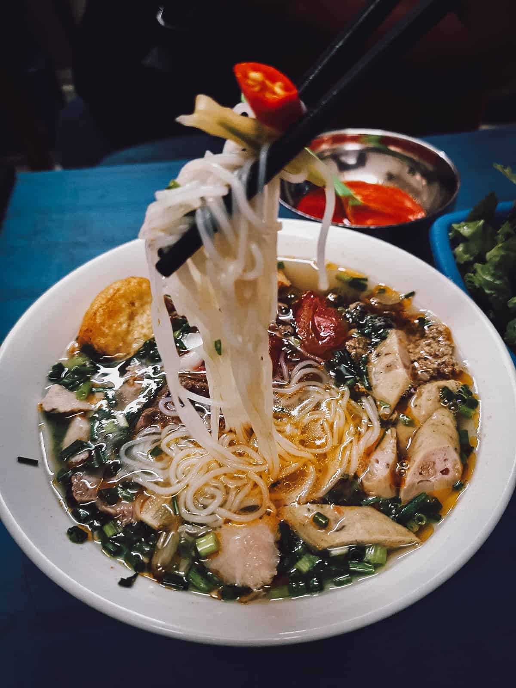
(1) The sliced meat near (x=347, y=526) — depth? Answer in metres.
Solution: 0.233
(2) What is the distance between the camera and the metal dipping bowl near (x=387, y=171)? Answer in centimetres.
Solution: 37.8
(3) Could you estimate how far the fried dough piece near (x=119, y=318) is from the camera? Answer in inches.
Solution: 11.5
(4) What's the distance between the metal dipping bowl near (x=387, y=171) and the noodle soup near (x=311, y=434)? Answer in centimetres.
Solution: 18.3
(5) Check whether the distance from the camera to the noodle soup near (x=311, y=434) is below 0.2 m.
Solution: No.
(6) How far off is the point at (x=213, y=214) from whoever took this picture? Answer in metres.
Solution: 0.188
